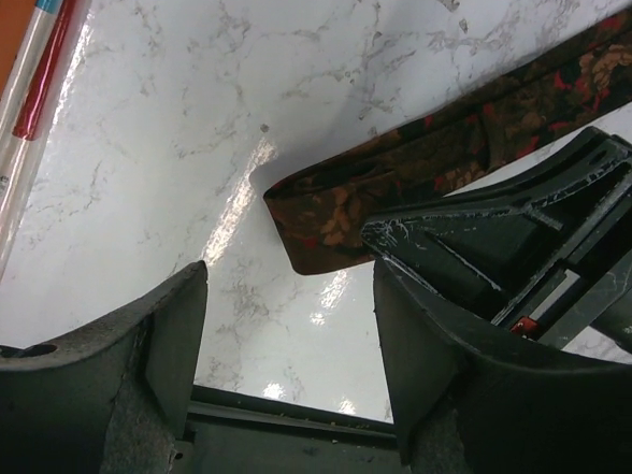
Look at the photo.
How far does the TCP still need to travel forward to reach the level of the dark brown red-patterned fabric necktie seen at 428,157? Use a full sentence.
Depth-wise, along the approach, the dark brown red-patterned fabric necktie seen at 428,157 lies in front of the fingers by 12.9 centimetres.
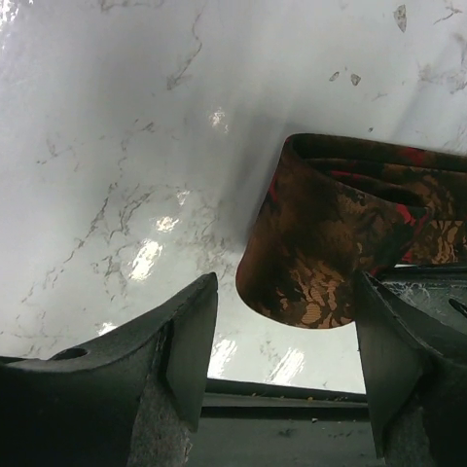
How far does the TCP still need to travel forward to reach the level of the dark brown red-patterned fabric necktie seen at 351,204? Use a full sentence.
Depth-wise, along the approach, the dark brown red-patterned fabric necktie seen at 351,204 lies in front of the fingers by 2.2 centimetres.
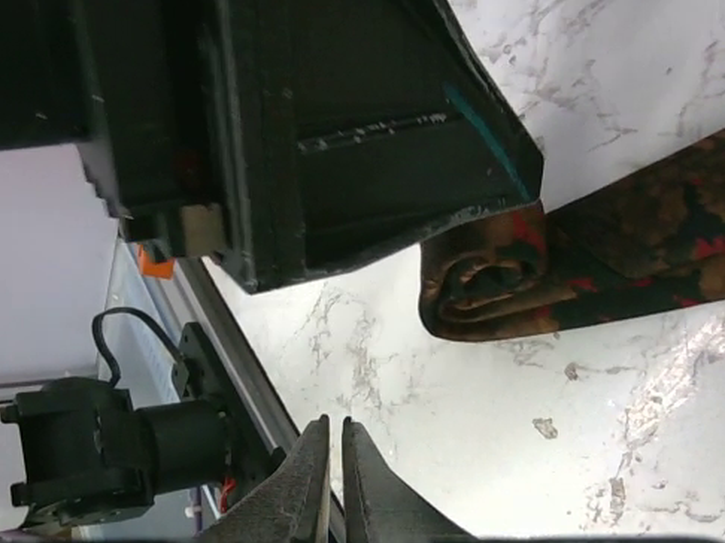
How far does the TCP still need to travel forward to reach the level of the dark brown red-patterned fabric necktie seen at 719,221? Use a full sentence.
Depth-wise, along the approach, the dark brown red-patterned fabric necktie seen at 719,221 lies in front of the fingers by 4.5 centimetres.
